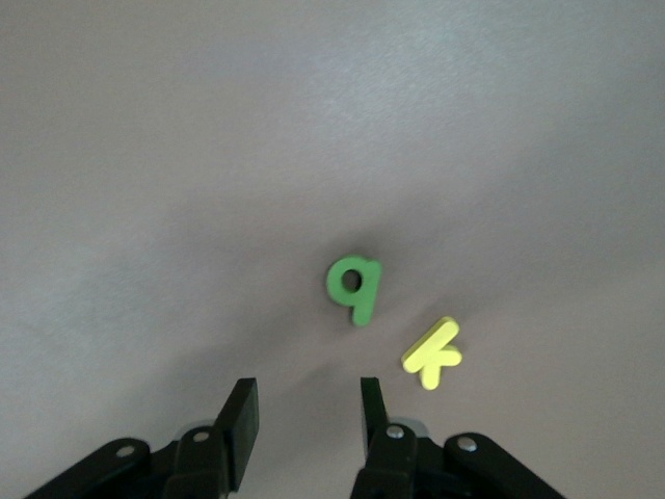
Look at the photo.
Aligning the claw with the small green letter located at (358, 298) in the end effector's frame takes 23 millimetres right and 33 millimetres up.
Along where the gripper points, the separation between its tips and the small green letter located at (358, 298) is 34 millimetres.
